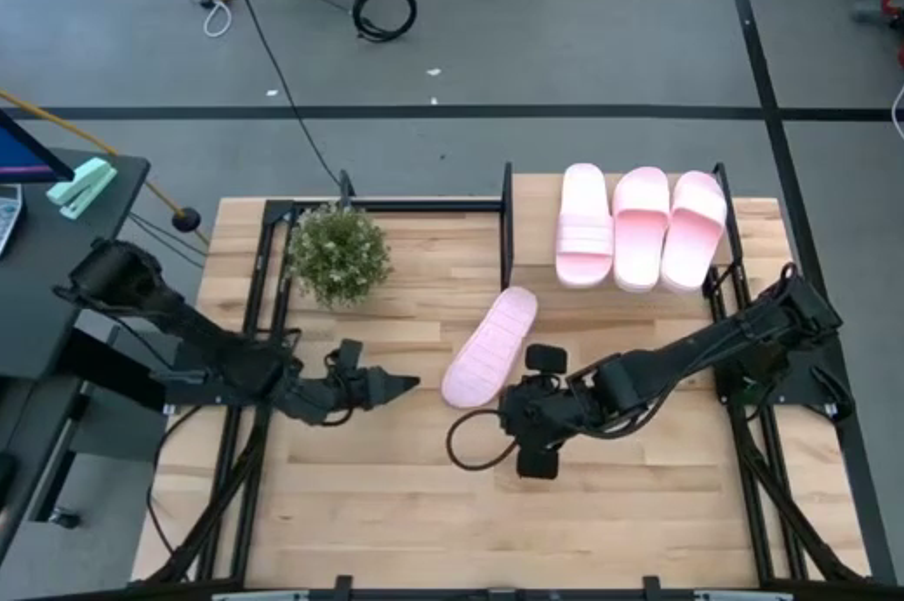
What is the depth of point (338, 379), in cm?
86.4
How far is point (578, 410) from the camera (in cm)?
65.7
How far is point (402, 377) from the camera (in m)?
0.890
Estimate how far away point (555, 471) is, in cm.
76.8
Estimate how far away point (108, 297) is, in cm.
70.5
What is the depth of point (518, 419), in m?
0.672
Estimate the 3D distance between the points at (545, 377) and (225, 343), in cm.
45.2
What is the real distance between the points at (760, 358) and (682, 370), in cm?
32.2
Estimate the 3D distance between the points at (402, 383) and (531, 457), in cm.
25.1
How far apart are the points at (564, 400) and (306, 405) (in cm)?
35.5
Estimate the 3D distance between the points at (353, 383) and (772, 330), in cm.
59.4
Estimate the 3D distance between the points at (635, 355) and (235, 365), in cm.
55.1
